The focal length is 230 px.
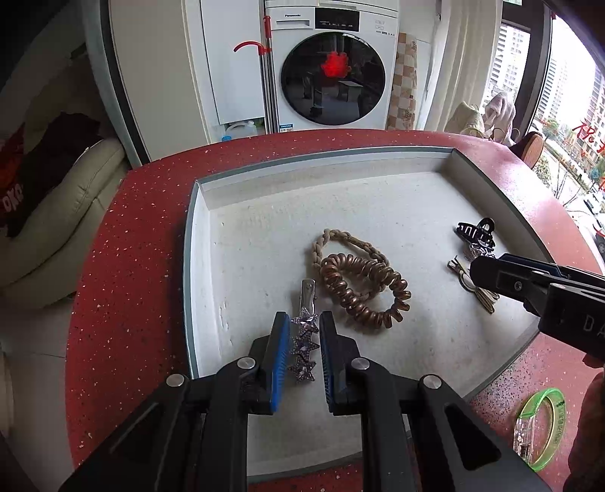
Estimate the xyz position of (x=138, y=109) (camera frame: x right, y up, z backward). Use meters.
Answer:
(-0.577, 0.520, -0.527)

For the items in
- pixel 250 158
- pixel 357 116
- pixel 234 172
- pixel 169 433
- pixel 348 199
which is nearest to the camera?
pixel 169 433

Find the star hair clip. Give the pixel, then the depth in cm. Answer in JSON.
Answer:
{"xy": [303, 346], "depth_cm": 12.5}

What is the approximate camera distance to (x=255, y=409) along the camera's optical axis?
2.51 inches

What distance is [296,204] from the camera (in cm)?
20.2

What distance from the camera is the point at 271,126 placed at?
881 mm

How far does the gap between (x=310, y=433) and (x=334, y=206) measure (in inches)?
6.83

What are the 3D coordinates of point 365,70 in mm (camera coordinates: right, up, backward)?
(279, 869, -791)

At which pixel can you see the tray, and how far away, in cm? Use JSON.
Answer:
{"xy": [200, 265], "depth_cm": 15.1}

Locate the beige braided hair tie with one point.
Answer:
(340, 242)

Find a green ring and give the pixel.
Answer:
[539,432]

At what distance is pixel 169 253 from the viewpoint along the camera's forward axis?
0.18 meters

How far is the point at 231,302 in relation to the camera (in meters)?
0.15

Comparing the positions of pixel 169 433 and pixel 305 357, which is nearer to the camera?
pixel 169 433

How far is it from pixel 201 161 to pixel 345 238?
22.2cm

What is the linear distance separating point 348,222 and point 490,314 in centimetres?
14.0

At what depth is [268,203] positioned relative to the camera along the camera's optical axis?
0.668 feet

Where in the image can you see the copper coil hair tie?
[365,290]

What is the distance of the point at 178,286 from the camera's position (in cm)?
16.0

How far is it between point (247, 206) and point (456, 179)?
243 millimetres

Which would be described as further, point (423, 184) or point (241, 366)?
point (423, 184)

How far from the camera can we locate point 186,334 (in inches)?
4.04
